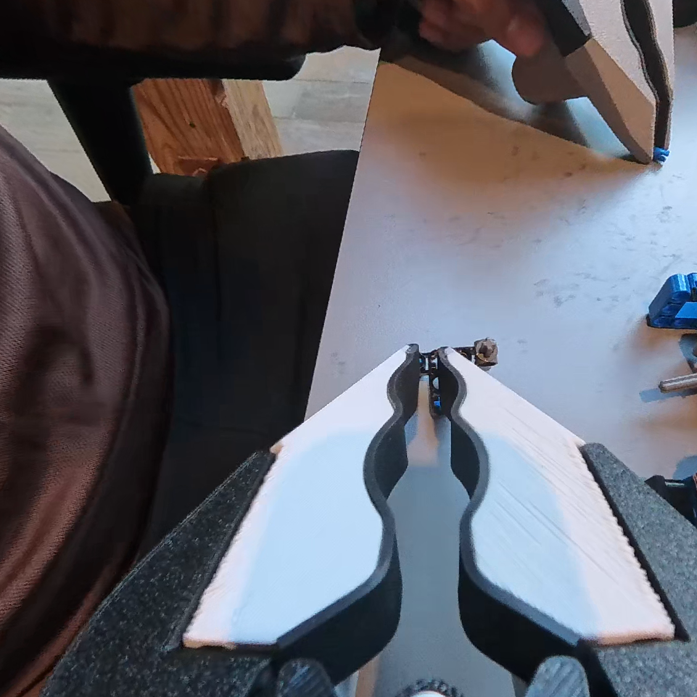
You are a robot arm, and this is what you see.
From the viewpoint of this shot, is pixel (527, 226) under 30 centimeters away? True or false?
true

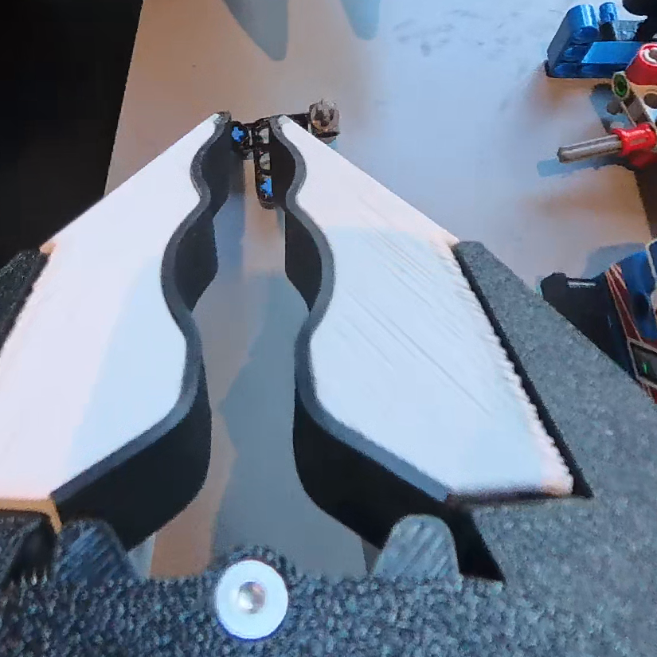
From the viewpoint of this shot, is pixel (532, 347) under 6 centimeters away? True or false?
false

